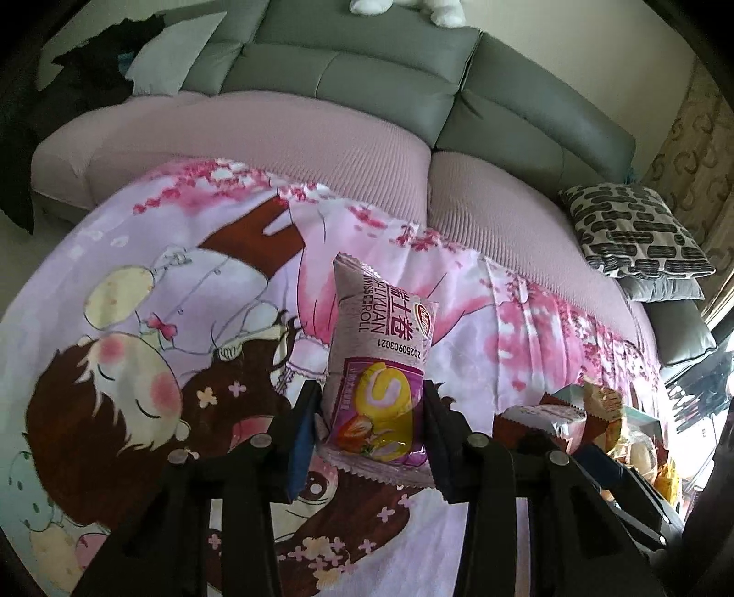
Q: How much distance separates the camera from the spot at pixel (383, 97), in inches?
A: I'd estimate 25.8 in.
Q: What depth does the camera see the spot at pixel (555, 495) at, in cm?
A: Around 4.8 cm.
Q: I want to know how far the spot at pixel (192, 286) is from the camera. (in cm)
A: The depth is 18.1 cm.
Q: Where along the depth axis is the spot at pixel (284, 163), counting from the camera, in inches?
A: It's roughly 14.3 in from the lens.
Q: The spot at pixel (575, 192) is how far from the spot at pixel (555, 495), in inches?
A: I get 33.6 in.
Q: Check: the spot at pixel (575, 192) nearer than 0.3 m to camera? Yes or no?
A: no
